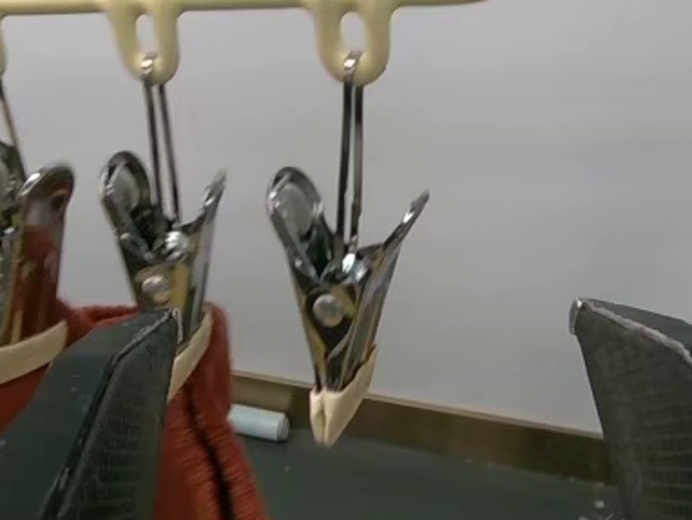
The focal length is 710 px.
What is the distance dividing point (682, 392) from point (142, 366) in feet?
0.21

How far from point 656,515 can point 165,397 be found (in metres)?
0.06

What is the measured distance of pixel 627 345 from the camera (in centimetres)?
9.2

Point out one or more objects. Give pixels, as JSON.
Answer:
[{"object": "empty end clip", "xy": [339, 283]}]

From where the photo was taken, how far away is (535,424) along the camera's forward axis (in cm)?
93.4

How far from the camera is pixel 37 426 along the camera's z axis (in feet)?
0.23

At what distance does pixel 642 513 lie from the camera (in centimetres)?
8.7

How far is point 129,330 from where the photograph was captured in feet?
0.30

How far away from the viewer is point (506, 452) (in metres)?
0.97

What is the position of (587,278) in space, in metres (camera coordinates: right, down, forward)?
(0.274, 0.020, 0.812)

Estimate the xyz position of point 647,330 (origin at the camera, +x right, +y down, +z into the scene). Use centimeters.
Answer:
(3.7, 0.9, 8.9)

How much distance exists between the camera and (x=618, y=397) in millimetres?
95

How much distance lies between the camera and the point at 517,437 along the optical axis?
0.95m
